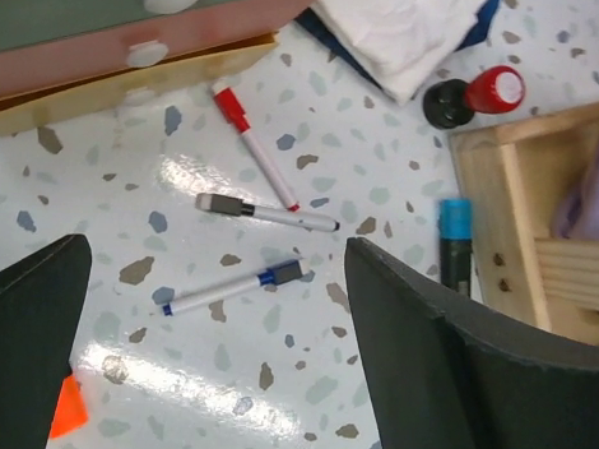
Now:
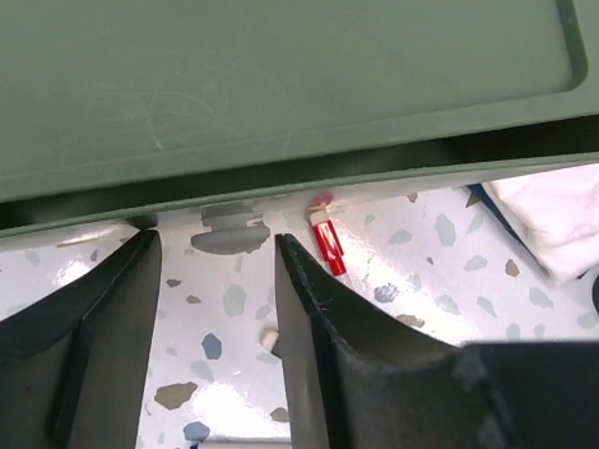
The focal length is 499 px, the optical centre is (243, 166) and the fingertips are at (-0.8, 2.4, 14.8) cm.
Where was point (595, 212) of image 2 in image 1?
[417, 42]
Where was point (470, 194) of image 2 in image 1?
[330, 52]
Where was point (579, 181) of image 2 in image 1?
[402, 22]
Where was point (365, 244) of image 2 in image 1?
[261, 106]
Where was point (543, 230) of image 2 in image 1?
[387, 61]
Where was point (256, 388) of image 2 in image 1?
[204, 245]
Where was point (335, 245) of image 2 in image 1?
[237, 107]
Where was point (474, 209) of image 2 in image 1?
[335, 63]
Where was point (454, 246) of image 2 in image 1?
[326, 95]
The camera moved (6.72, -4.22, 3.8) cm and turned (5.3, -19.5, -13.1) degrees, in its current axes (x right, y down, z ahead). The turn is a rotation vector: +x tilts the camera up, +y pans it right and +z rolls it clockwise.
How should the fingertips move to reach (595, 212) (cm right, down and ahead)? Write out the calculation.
Match in image 1: (417, 42)
Lens distortion: small
With the camera's turn undone = (417, 42) rotated by (-5.3, 19.5, 13.1) degrees = (662, 141)
Parallax in y = 141 − 212 = -71 px
Pixels from centre = 141 − 166 = -25 px
Depth = (focal length × move down − pixels from centre × move ahead) ÷ parallax = (499 × (-4.22) − (-25) × 3.8) ÷ (-71) = (-2105.78 − (-95)) ÷ (-71) = -2010.78 ÷ (-71) = 28.3 cm
Right of the camera ≈ 20.3 cm
Down from the camera ≈ 2.7 cm
From the fingertips = (right, down, depth) − fingertips = (20.3, 2.7, 28.3) − (-0.8, 2.4, 14.8) = (21.1, 0.3, 13.5) cm
Would the fingertips close on that exact spot? no
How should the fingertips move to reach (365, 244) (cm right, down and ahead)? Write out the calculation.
Match in image 1: (261, 106)
Lens distortion: small
With the camera's turn undone = (261, 106) rotated by (-5.3, 19.5, 13.1) degrees = (447, 176)
Parallax in x = 447 − 365 = 82 px
Pixels from centre = 447 − 243 = 204 px
Depth = (focal length × move right − pixels from centre × move ahead) ÷ parallax = (499 × 6.72 − 204 × 3.8) ÷ 82 = (3353.28 − 775.2) ÷ 82 = 2578.08 ÷ 82 = 31.4 cm
Right of the camera = (x − centre x) × depth ÷ focal length = (365 − 243) × 31.4 ÷ 499 = 7.7 cm
Down from the camera = (y − centre y) × depth ÷ focal length = (244 − 166) × 31.4 ÷ 499 = 4.9 cm
From the fingertips = (right, down, depth) − fingertips = (7.7, 4.9, 31.4) − (-0.8, 2.4, 14.8) = (8.5, 2.5, 16.6) cm
Would the fingertips close on that exact spot? no
